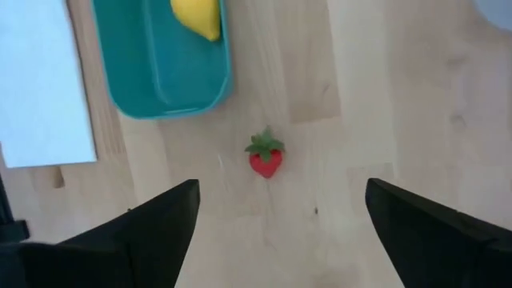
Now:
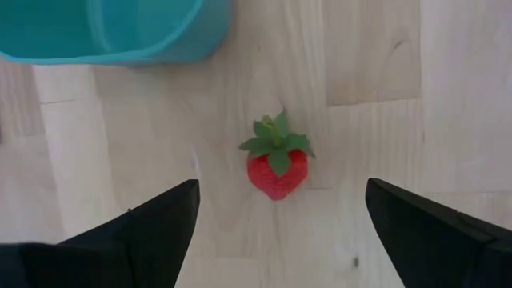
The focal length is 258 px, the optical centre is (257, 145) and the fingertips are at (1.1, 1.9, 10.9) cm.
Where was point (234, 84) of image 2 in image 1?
[238, 117]
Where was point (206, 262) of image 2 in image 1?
[227, 222]
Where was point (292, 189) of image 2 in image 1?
[275, 171]
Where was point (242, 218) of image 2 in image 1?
[249, 192]
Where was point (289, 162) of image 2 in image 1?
[271, 156]
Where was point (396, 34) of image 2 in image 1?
[324, 83]
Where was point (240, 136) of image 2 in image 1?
[244, 144]
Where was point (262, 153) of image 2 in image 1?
[256, 152]
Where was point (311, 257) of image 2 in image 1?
[291, 210]
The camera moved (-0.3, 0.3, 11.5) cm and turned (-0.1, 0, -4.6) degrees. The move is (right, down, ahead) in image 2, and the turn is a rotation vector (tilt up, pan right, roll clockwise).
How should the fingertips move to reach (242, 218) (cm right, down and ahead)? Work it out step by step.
In image 1: (249, 192)
Lens distortion: small
Without the rotation = (249, 192) rotated by (0.1, 0, 4.6) degrees = (245, 191)
Parallax in y = 191 - 218 = -27 px
Pixels from centre = 191 - 145 = 46 px
Depth = (focal length * move down - pixels from centre * move ahead) / parallax = (258 * 0.3 - 46 * 11.5) / (-27) = (77.4 - 529) / (-27) = -451.6 / (-27) = 16.7 cm
Right of the camera = (x - centre x) * depth / focal length = (242 - 257) * 16.7 / 258 = -1.0 cm
Down from the camera = (y - centre y) * depth / focal length = (218 - 145) * 16.7 / 258 = 4.7 cm
From the fingertips = (right, down, depth) - fingertips = (-1.0, 4.7, 16.7) - (1.1, 1.9, 10.9) = (-2.1, 2.8, 5.8) cm
Would the fingertips close on that exact spot? no
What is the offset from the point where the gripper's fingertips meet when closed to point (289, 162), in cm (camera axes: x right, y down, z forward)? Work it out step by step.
In image 1: (271, 156)
Lens distortion: small
Without the rotation = (271, 156) rotated by (0.1, 0, 4.6) degrees = (270, 157)
Parallax in x = 270 - 289 = -19 px
Pixels from centre = 270 - 257 = 13 px
Depth = (focal length * move right - pixels from centre * move ahead) / parallax = (258 * (-0.3) - 13 * 11.5) / (-19) = (-77.4 - 149.5) / (-19) = -226.9 / (-19) = 11.9 cm
Right of the camera = (x - centre x) * depth / focal length = (289 - 257) * 11.9 / 258 = 1.5 cm
Down from the camera = (y - centre y) * depth / focal length = (162 - 145) * 11.9 / 258 = 0.8 cm
From the fingertips = (right, down, depth) - fingertips = (1.5, 0.8, 11.9) - (1.1, 1.9, 10.9) = (0.4, -1.1, 1.0) cm
Would the fingertips close on that exact spot? maybe
